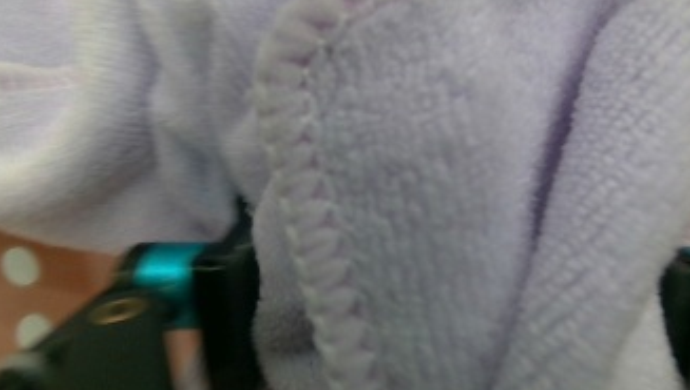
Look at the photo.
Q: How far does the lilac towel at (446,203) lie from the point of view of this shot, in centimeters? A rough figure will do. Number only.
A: 6
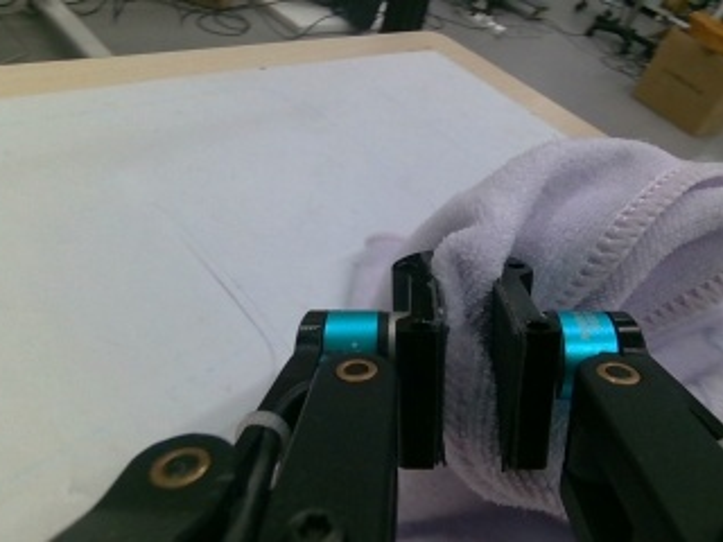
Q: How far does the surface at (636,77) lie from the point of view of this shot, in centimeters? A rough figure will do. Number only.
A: 268
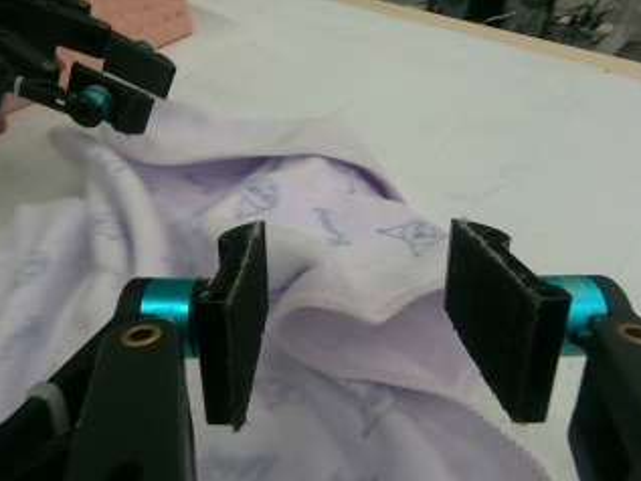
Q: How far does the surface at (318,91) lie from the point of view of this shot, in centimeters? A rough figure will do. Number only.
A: 35
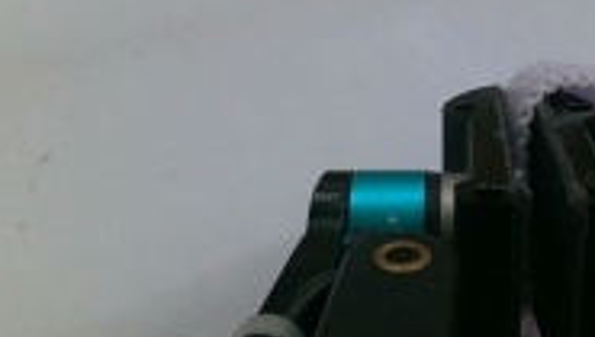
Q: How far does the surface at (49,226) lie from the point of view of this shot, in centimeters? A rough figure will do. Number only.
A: 17
